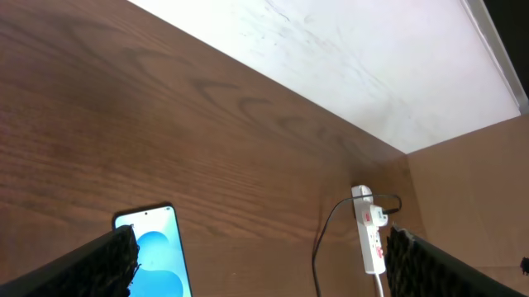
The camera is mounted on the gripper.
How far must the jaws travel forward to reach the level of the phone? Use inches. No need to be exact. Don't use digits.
six inches

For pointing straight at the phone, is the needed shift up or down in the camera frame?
down

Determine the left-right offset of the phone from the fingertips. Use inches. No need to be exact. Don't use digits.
left five inches

